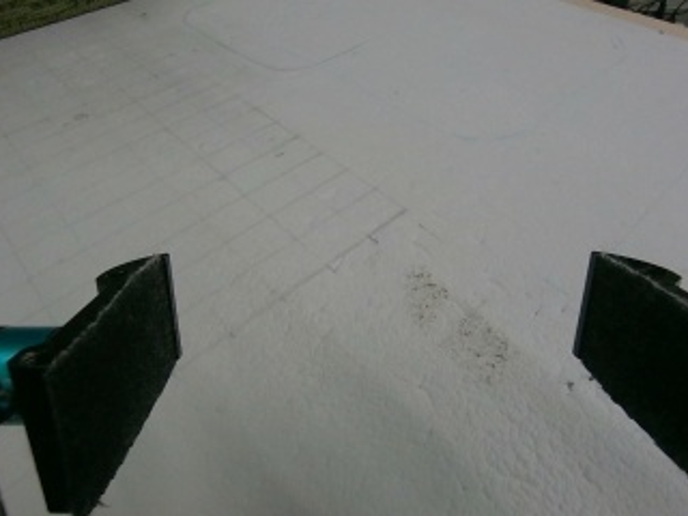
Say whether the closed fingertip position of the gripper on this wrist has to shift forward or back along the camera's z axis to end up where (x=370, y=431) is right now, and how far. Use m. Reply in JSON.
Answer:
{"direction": "forward", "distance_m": 0.034}

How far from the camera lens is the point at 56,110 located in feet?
0.89

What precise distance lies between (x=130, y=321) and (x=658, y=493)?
0.15 m

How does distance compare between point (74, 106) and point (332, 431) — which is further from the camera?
point (74, 106)

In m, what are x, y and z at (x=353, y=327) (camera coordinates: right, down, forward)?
(0.003, 0.026, 0.172)

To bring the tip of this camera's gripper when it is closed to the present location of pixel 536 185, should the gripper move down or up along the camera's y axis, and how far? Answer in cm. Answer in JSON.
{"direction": "up", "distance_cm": 4.0}

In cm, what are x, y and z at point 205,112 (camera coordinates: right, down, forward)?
(-8.1, -8.4, 26.8)

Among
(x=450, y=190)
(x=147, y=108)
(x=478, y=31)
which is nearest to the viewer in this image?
(x=450, y=190)

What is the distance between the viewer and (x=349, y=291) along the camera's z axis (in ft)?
0.60

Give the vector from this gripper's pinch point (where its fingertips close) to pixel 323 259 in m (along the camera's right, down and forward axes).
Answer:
(-0.013, -0.006, 0.081)

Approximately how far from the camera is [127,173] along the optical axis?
23.2 cm

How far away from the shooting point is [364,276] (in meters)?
0.19

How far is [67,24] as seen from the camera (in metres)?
0.35

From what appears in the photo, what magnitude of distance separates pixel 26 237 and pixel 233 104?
0.13 metres

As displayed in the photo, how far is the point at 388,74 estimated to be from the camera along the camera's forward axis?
29.4 centimetres

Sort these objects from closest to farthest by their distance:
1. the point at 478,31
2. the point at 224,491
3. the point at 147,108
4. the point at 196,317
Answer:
the point at 224,491 < the point at 196,317 < the point at 147,108 < the point at 478,31

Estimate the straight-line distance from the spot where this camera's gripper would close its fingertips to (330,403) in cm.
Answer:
5.8

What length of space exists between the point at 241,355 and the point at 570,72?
265 mm

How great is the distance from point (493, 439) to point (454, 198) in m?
0.11

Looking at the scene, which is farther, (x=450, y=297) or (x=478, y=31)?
(x=478, y=31)

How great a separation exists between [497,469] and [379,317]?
0.06m

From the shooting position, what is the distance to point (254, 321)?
17.3cm

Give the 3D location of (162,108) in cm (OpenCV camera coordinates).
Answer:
(-10.8, -8.8, 27.2)

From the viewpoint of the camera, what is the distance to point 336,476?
138mm

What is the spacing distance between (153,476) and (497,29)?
344 mm

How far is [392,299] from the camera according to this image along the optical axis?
0.18 meters

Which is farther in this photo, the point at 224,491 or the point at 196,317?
the point at 196,317
